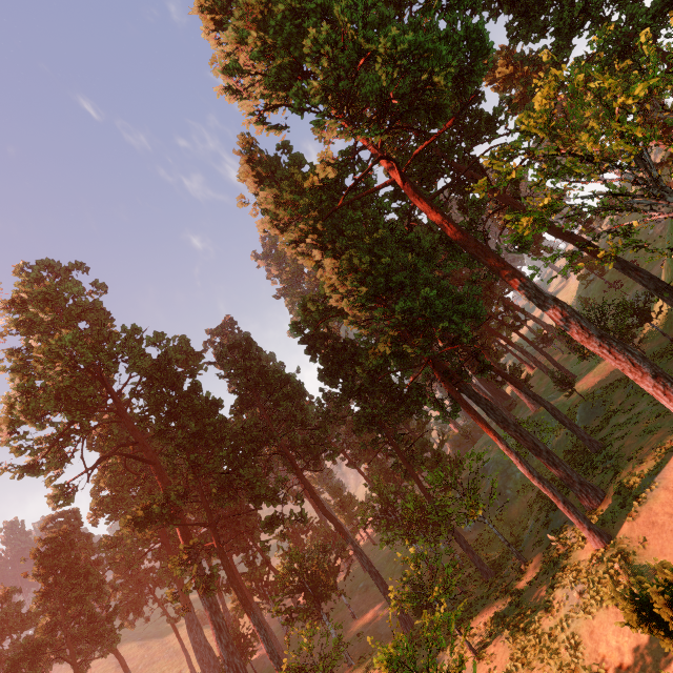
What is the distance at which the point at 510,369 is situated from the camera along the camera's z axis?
43.6 meters

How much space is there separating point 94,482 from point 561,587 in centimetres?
5078

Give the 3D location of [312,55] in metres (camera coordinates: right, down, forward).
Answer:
(-1.17, -13.95, 16.69)

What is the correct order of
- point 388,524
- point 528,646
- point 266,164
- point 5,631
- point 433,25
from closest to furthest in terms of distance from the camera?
1. point 528,646
2. point 433,25
3. point 266,164
4. point 388,524
5. point 5,631

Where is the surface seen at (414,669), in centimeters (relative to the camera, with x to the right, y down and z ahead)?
(264, 1121, 1134)

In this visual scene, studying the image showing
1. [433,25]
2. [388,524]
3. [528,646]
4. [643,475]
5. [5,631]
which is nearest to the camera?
[528,646]

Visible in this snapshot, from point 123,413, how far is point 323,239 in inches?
1173

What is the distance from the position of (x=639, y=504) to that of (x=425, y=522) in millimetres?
19017

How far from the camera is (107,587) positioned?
46625 mm

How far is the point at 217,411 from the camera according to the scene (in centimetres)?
3284

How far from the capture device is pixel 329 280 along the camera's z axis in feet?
77.3

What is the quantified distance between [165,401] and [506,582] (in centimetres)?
2883

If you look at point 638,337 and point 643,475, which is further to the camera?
point 638,337

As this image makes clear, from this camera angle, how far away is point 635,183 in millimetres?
14922

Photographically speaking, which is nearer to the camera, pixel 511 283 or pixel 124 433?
pixel 511 283

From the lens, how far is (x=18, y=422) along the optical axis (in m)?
28.4

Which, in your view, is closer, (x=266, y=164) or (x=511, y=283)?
(x=511, y=283)

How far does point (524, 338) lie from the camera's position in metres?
42.2

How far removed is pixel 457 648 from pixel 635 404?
19594 mm

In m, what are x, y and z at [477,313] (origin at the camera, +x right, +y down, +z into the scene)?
(8.17, -1.31, 19.44)

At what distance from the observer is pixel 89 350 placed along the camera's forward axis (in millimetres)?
30016

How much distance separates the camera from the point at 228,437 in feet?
96.1

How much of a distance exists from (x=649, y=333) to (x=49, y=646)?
211 feet
